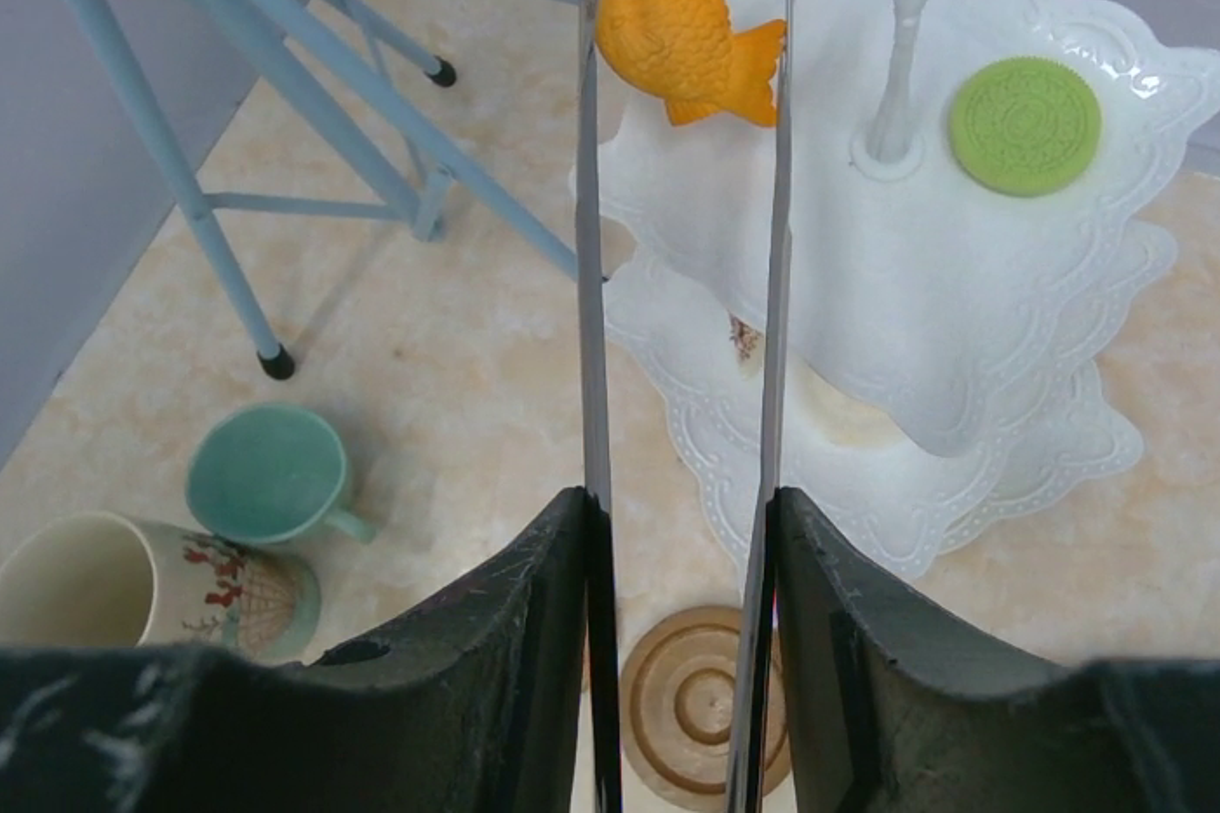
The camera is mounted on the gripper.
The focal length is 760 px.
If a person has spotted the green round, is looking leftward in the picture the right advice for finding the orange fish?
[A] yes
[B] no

A

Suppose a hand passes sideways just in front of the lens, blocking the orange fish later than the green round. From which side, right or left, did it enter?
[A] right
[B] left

A

